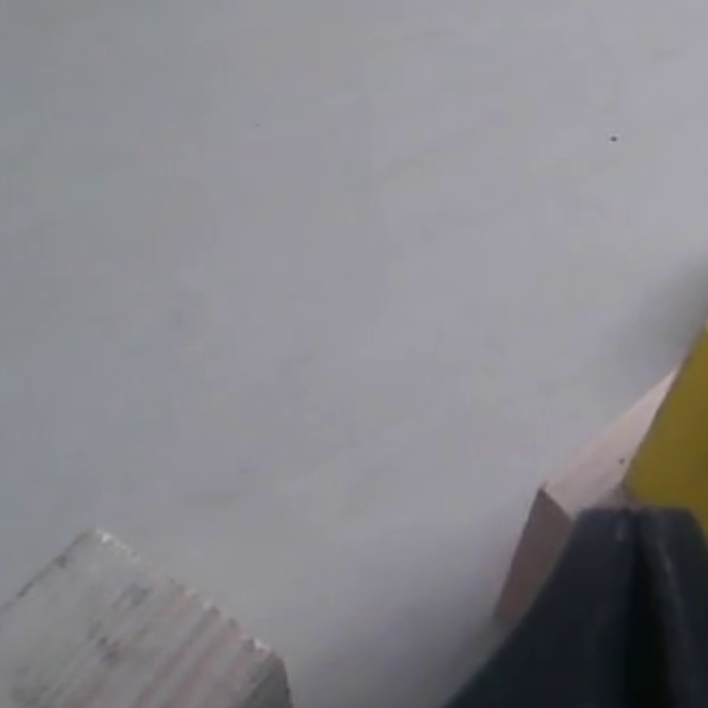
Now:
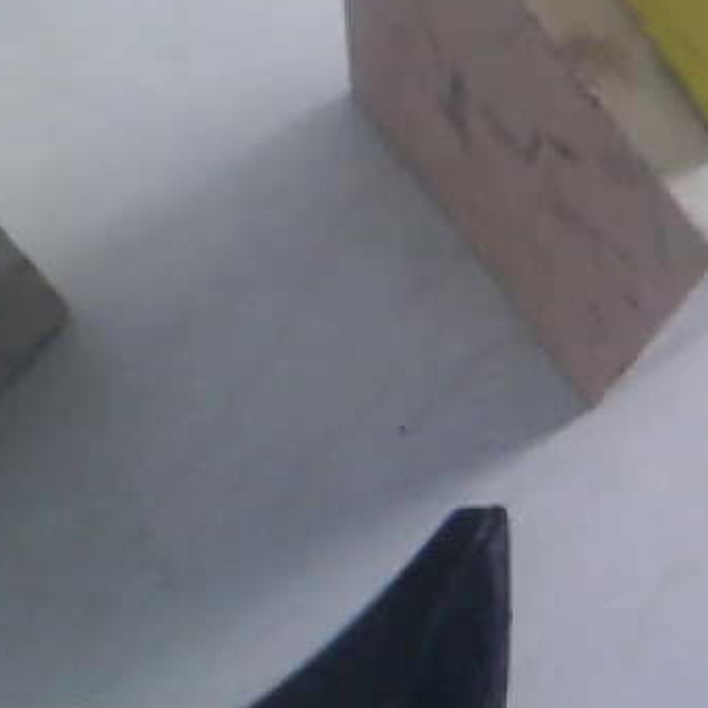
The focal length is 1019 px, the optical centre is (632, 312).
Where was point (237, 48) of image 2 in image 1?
[398, 500]
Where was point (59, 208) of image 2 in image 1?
[279, 635]
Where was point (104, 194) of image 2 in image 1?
[310, 621]
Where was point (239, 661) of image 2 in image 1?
out of view
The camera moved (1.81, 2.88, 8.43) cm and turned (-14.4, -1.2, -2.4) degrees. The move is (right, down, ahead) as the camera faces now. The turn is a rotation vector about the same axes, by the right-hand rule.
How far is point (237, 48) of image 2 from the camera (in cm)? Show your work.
In image 1: (398, 500)
Lens distortion: small
Without the rotation = (398, 500) rotated by (14.4, 1.2, 2.4) degrees = (421, 232)
Parallax in x = 421 - 237 = 184 px
Pixels from centre = 421 - 632 = -211 px
Depth = (focal length * move right - pixels from centre * move ahead) / parallax = (1019 * 1.81 - (-211) * 8.43) / 184 = (1844.39 - (-1778.73)) / 184 = 3623.12 / 184 = 19.7 cm
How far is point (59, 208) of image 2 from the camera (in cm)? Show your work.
In image 1: (279, 635)
Lens distortion: small
Without the rotation = (279, 635) rotated by (14.4, 1.2, 2.4) degrees = (310, 354)
Parallax in x = 310 - 59 = 251 px
Pixels from centre = 310 - 632 = -322 px
Depth = (focal length * move right - pixels from centre * move ahead) / parallax = (1019 * 1.81 - (-322) * 8.43) / 251 = (1844.39 - (-2714.46)) / 251 = 4558.85 / 251 = 18.2 cm
